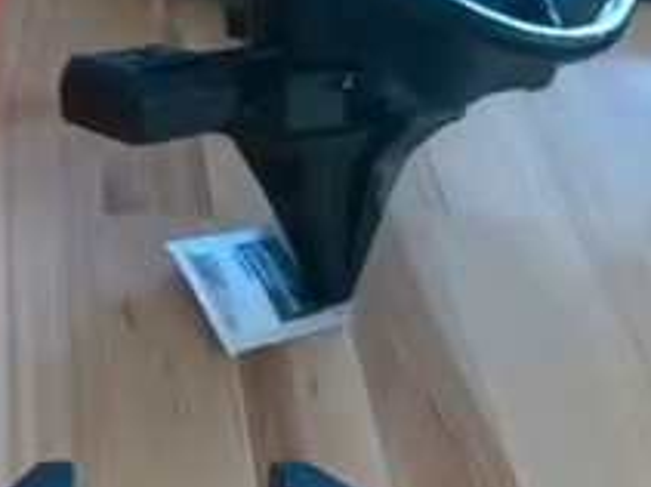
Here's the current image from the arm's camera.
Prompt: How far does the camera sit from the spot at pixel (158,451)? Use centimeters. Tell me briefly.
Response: The depth of the spot at pixel (158,451) is 31.6 cm.

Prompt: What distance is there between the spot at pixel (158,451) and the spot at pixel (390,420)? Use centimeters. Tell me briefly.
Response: Straight-line distance, the spot at pixel (158,451) to the spot at pixel (390,420): 8.2 cm.

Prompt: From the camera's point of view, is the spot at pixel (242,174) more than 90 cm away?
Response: No.

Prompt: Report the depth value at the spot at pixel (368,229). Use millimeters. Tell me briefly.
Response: The spot at pixel (368,229) lies at roughly 359 mm from the camera.

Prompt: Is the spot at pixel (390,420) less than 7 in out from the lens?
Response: No.

